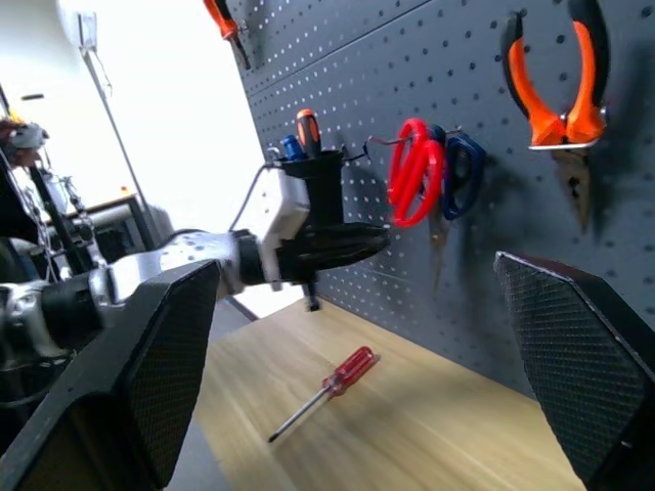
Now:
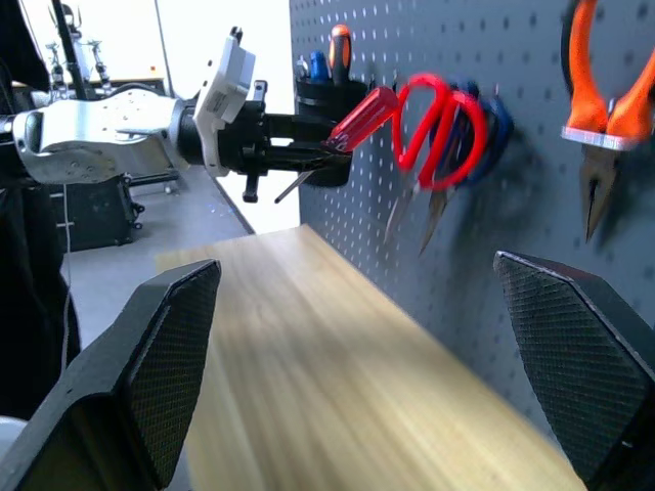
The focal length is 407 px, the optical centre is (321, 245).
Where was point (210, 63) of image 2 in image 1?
moved
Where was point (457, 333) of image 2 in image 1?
[491, 357]
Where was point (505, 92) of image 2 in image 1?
[467, 128]
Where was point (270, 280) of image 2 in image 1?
[293, 357]
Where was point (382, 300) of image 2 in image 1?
[407, 346]
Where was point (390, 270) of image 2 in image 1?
[407, 315]
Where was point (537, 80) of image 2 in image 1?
[492, 111]
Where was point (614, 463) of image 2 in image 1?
on the gripper
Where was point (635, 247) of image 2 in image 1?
[627, 228]
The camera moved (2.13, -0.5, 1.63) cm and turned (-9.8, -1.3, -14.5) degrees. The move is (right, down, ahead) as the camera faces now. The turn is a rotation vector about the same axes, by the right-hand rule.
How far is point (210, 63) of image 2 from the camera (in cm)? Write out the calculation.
Match in image 1: it moved, so can't triangulate
Estimated depth ~ 28.8 cm
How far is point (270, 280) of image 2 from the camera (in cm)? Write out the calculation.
Match in image 1: (293, 357)
Lens distortion: small
With the camera's turn undone = (293, 357) rotated by (9.8, 1.3, 14.5) degrees = (285, 276)
Parallax in x = 285 - 270 = 15 px
Pixels from centre = 285 - 321 = -36 px
Depth = (focal length * move right - pixels from centre * move ahead) / parallax = (407 * 2.13 - (-36) * 1.63) / 15 = (866.91 - (-58.68)) / 15 = 925.59 / 15 = 61.7 cm
